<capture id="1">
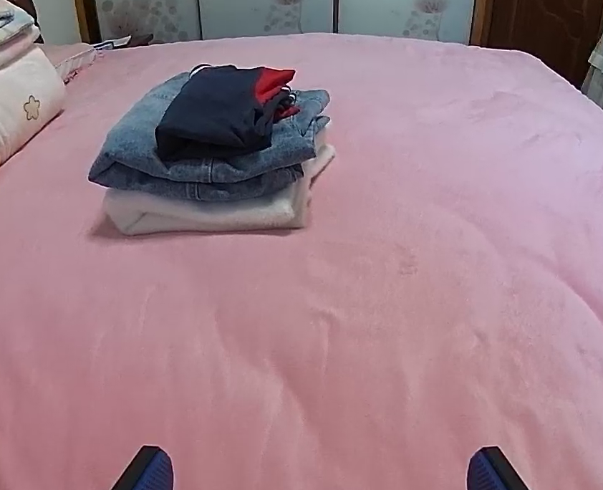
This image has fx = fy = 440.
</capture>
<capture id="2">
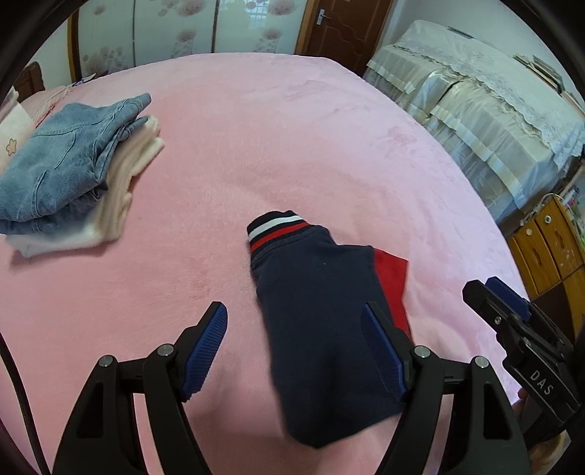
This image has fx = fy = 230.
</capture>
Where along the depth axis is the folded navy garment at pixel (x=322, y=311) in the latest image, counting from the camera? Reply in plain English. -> The z-distance from the camera to the folded navy garment at pixel (x=322, y=311) in the latest image is 18.3 cm.
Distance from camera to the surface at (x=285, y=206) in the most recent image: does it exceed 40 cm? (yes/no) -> No.
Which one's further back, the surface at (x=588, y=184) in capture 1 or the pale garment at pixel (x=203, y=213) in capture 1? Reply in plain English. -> For the surface at (x=588, y=184) in capture 1 versus the pale garment at pixel (x=203, y=213) in capture 1, the deeper object is the surface at (x=588, y=184) in capture 1.
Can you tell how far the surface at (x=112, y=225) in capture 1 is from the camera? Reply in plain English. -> The z-distance from the camera to the surface at (x=112, y=225) in capture 1 is 55.5 cm.
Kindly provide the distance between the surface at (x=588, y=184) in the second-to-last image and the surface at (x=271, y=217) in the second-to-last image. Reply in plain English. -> A straight line from the surface at (x=588, y=184) in the second-to-last image to the surface at (x=271, y=217) in the second-to-last image would be 53.4 cm long.
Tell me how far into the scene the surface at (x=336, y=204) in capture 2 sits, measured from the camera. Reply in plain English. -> The surface at (x=336, y=204) in capture 2 has a depth from the camera of 30.6 cm.
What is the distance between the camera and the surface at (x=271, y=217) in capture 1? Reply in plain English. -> Measured from the camera, the surface at (x=271, y=217) in capture 1 is 50.9 cm away.
